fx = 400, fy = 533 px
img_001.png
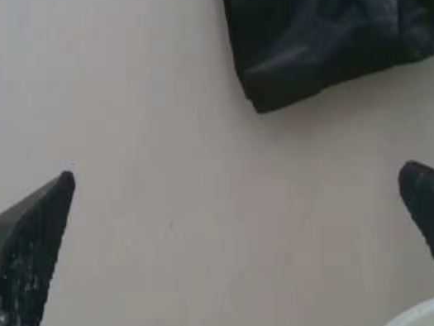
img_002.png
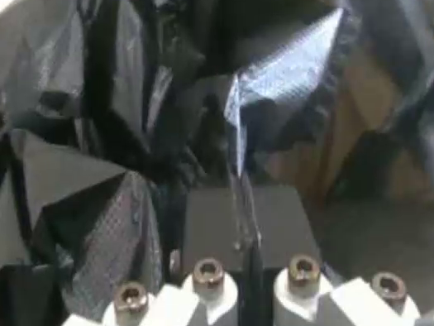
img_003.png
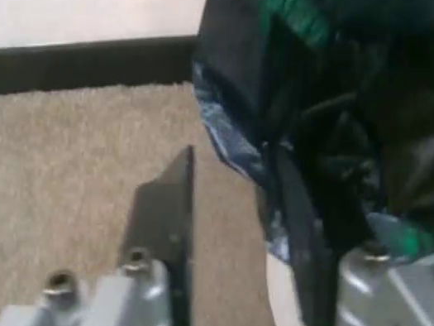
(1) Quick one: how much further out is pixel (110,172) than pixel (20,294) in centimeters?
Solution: 9.0 centimeters
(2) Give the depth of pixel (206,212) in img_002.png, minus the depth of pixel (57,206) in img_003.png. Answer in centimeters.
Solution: -35.6 centimeters
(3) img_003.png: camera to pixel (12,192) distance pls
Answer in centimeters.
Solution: 45.4 centimeters
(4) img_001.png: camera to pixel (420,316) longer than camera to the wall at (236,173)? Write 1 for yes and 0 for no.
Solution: 0
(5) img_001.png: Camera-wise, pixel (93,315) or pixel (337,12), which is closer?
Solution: Pixel (337,12)
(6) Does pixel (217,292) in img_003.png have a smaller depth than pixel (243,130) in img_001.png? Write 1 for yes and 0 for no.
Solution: 1
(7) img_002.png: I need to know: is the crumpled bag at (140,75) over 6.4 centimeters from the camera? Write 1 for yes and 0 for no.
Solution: 1
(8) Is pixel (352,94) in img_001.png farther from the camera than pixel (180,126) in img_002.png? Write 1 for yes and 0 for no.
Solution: 1
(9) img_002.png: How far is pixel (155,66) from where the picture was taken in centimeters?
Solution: 11.8 centimeters
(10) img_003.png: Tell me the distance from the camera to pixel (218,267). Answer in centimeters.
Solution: 41.8 centimeters
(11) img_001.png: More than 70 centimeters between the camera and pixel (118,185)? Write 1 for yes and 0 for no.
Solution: 0
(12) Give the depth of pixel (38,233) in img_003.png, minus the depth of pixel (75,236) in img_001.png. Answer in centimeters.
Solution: -6.5 centimeters
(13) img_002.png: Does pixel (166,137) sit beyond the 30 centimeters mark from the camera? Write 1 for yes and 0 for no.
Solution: 0
